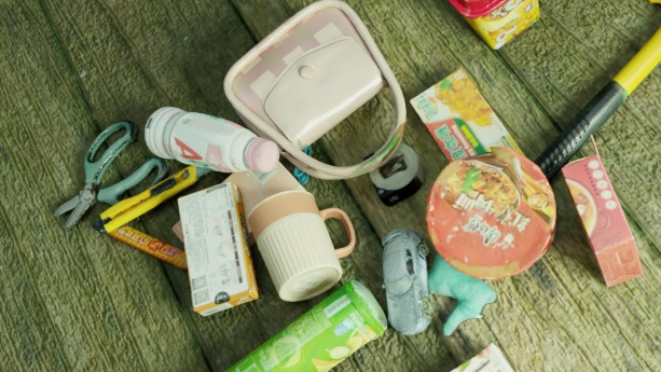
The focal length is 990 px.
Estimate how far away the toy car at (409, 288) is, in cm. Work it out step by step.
Edges: (403, 229), (408, 335)
Actual size ≈ 12.0 cm
Size in the image = √((408 − 403)² + (335 − 229)²) = 106 px
Distance from the camera = focal length × actual size ÷ size in the image = 990 × 12.0 ÷ 106 = 112.1 cm
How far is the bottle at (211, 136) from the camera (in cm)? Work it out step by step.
Edges: (145, 126), (278, 158)
Actual size ≈ 17.2 cm
Size in the image = √((278 − 145)² + (158 − 126)²) = 137 px
Distance from the camera = focal length × actual size ÷ size in the image = 990 × 17.2 ÷ 137 = 124.3 cm
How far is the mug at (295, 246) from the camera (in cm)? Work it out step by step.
Edges: (284, 191), (327, 290)
Actual size ≈ 12.7 cm
Size in the image = √((327 − 284)² + (290 − 191)²) = 108 px
Distance from the camera = focal length × actual size ÷ size in the image = 990 × 12.7 ÷ 108 = 116.4 cm
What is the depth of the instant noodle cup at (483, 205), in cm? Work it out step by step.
Edges: (493, 147), (493, 279)
Actual size ≈ 14.4 cm
Size in the image = 279 − 147 = 132 px
Distance from the camera = focal length × actual size ÷ size in the image = 990 × 14.4 ÷ 132 = 108.0 cm
